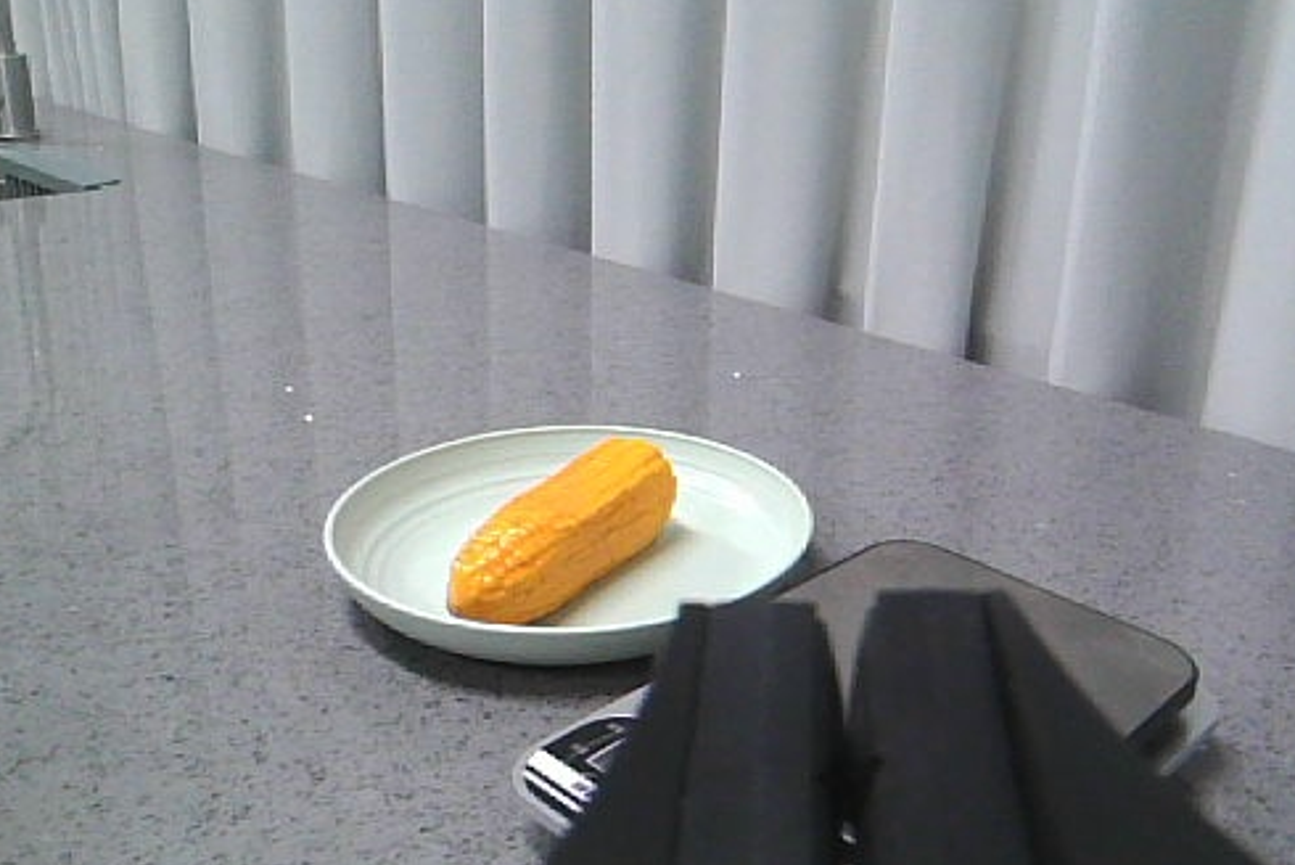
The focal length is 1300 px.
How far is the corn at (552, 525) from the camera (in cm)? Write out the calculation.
Real span: about 4.6 cm
Edges: (528, 490), (593, 583)
Span in the image = sqrt((593 - 528)^2 + (583 - 490)^2) = 113 px
Distance = focal length * real span / span in the image = 1300 * 4.6 / 113 = 52.9 cm
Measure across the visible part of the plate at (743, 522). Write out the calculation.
Real span: about 19.3 cm
Edges: (326, 544), (804, 544)
Span in the image = 804 - 326 = 478 px
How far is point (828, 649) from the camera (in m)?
0.100
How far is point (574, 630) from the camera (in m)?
0.459
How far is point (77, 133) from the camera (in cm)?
140.4
